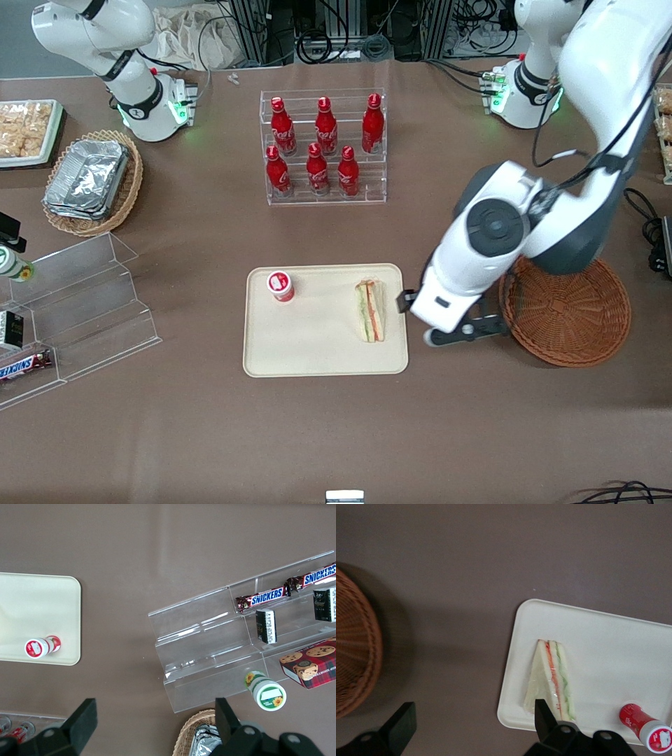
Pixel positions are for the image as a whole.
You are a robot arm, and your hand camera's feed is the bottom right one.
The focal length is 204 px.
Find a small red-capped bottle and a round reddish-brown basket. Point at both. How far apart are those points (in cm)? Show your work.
Small red-capped bottle: at (645, 724), depth: about 36.5 cm
Round reddish-brown basket: at (351, 656), depth: about 37.0 cm
Difference across the image: about 54.7 cm
Depth difference = 37.0 - 36.5 = 0.5 cm
Total distance = sqrt(difference across the image^2 + depth difference^2) = sqrt(54.7^2 + 0.5^2) = 54.7 cm
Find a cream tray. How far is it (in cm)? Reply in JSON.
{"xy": [609, 646], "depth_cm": 40.6}
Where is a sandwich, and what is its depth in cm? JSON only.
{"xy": [551, 674], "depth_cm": 35.3}
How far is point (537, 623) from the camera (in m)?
0.391
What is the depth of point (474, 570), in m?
0.372
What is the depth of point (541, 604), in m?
0.386
